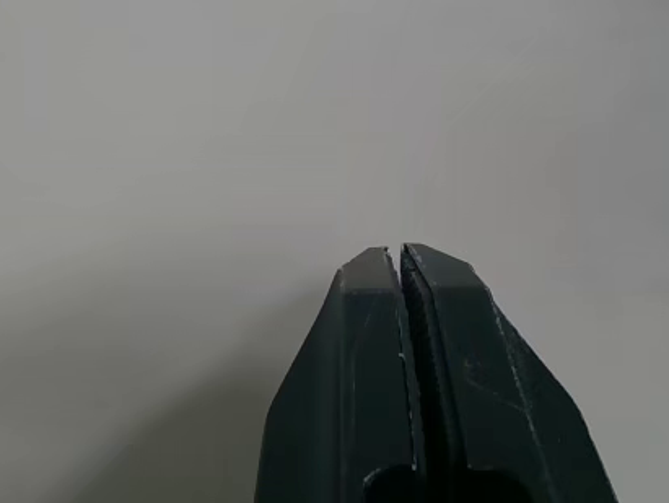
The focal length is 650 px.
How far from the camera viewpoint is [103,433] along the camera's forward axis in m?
0.099

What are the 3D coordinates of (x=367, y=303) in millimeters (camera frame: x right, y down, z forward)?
(4, 6, 74)

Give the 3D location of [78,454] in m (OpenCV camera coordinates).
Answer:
(-0.038, 0.030, 0.097)

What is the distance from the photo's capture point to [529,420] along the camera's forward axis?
63 mm

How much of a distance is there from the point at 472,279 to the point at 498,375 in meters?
0.015

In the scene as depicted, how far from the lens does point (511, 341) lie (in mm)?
70

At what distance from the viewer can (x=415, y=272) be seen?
0.082 meters

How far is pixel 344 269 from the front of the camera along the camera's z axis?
82mm

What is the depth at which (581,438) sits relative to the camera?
6.2cm

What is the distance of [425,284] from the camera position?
0.078 meters

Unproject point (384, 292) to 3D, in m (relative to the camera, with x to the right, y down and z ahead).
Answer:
(0.006, 0.005, 0.076)

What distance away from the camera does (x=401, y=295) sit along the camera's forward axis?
3.02 inches

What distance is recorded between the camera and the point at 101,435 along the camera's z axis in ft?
0.323
